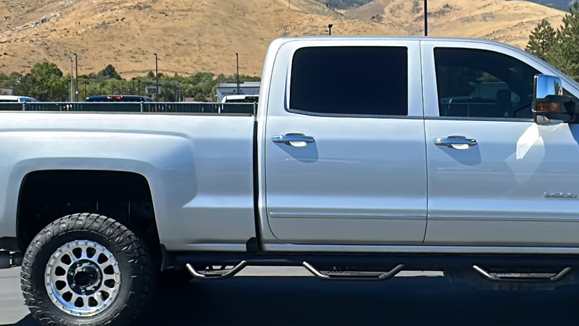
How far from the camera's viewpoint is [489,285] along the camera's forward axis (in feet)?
19.9

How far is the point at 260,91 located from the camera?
6.48 metres

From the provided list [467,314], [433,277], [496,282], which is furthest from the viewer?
[433,277]

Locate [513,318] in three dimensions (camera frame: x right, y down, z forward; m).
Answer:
(1.77, 1.23, 6.91)

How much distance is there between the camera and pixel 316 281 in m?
8.47

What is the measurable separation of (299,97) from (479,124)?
4.22ft

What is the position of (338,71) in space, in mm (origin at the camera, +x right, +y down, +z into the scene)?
(354, -659, 6361)

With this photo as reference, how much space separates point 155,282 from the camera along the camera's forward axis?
655 cm

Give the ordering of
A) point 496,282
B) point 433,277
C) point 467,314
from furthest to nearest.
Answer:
point 433,277
point 467,314
point 496,282

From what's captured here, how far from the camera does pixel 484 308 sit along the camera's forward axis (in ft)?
23.8

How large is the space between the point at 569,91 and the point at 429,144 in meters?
1.06

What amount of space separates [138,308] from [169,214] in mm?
717

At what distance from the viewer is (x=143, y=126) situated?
6.37 meters

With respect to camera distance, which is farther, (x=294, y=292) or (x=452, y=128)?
(x=294, y=292)

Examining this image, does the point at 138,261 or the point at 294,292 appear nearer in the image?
the point at 138,261

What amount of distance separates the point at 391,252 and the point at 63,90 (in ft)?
240

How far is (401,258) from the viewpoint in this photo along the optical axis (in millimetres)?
6181

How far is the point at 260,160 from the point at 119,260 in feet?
4.04

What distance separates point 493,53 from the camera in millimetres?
6301

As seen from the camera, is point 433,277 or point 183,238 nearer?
point 183,238

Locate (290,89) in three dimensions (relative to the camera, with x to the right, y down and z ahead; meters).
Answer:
(0.01, -0.52, 6.33)

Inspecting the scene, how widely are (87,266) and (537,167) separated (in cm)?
324

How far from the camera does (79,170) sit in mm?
6469
